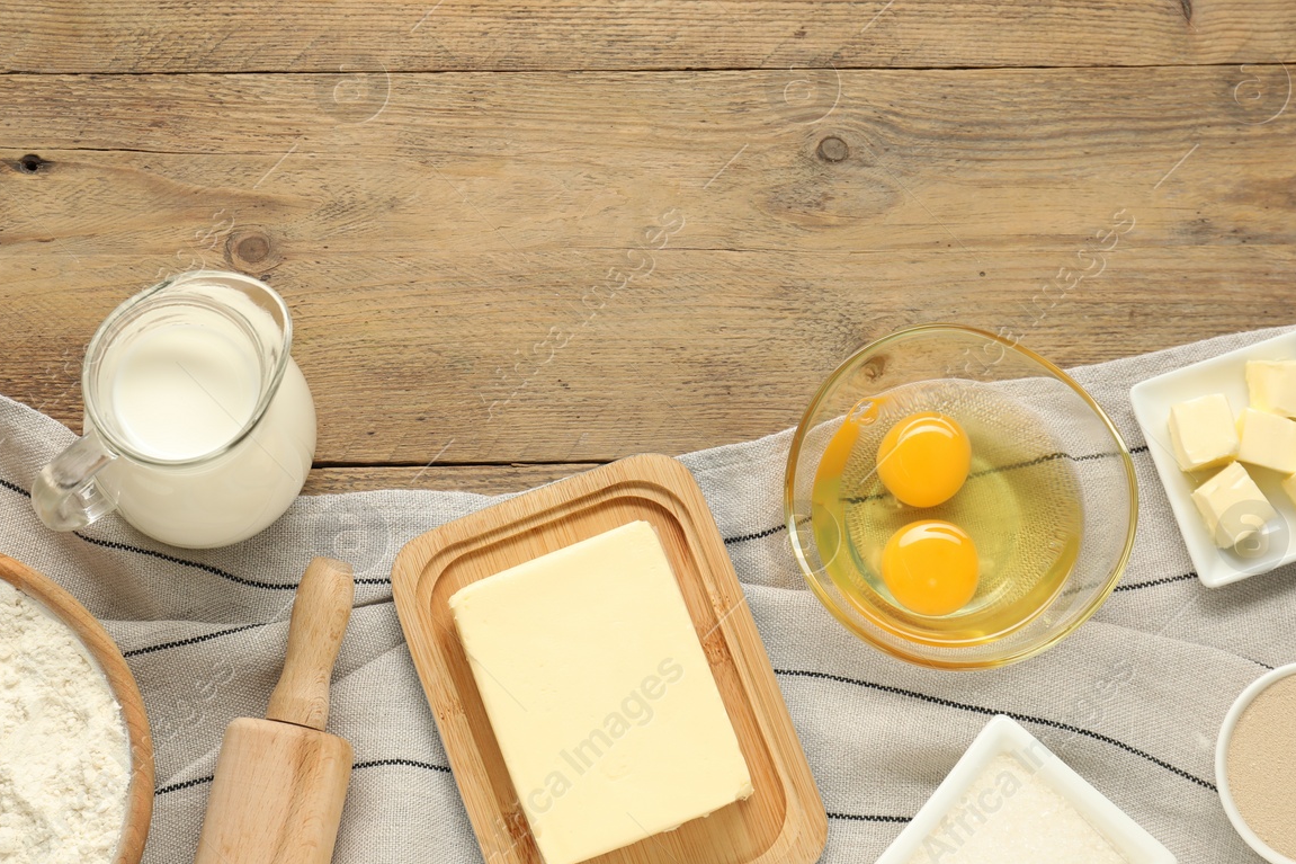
### I'm curious how wide the block of butter at (600,694) is. (Unit: centimetres)
8.3 centimeters.

### the glass milk jug, width
(Unit: centimetres)
10.7 centimeters.

### width of the glass bowl with eggs at (958,498)? (Unit: centimetres)
14.0 centimeters.

